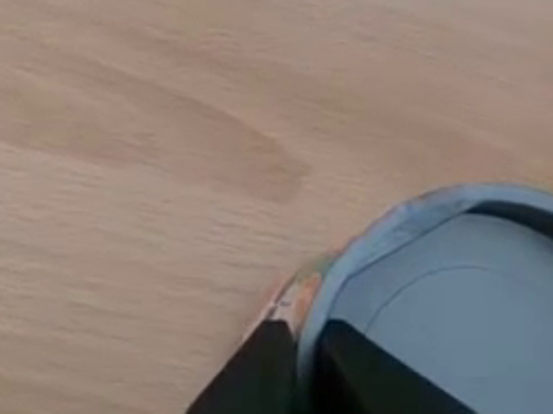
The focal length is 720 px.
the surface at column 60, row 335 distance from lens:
15.8 centimeters
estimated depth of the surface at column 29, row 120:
17.8 centimeters
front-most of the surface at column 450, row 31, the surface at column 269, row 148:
The surface at column 269, row 148
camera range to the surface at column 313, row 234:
18.1 centimeters
